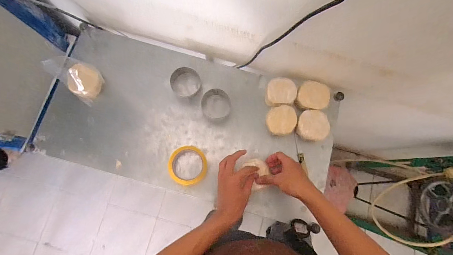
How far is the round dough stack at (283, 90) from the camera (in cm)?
63.0
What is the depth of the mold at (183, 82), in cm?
61.5
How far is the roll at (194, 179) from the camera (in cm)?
59.9
